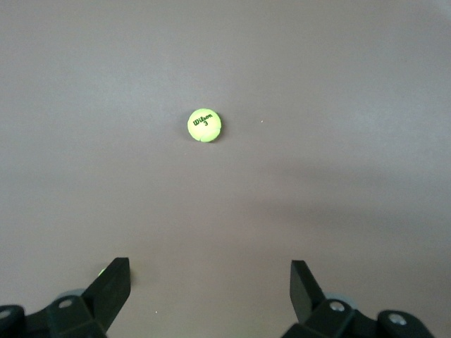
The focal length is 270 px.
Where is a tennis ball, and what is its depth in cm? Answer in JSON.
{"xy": [204, 122], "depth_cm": 54.1}
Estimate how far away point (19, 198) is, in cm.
64.6
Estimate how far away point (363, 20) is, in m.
0.557
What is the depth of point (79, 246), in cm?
66.0
